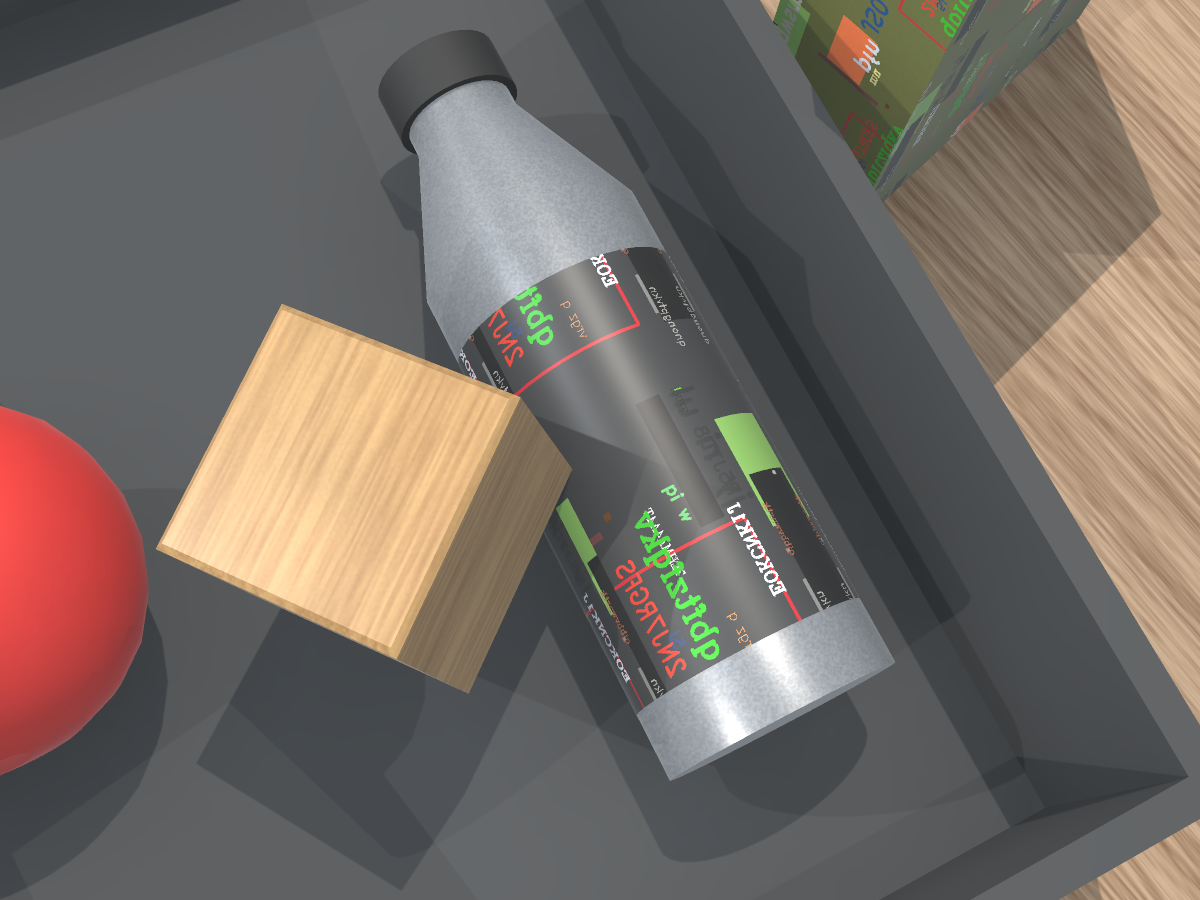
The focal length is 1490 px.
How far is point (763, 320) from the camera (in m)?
0.37
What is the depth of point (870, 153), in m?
0.35
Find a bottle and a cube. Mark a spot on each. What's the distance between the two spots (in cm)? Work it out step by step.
Bottle: pixel (629, 419), depth ≈ 30.3 cm
Cube: pixel (372, 496), depth ≈ 25.9 cm
Offset across the image ≈ 4.8 cm
Depth offset = 30.3 - 25.9 = 4.4 cm
Straight-line distance = sqrt(offset across the image^2 + depth offset^2) = sqrt(4.8^2 + 4.4^2) = 6.5 cm
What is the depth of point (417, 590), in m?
0.25
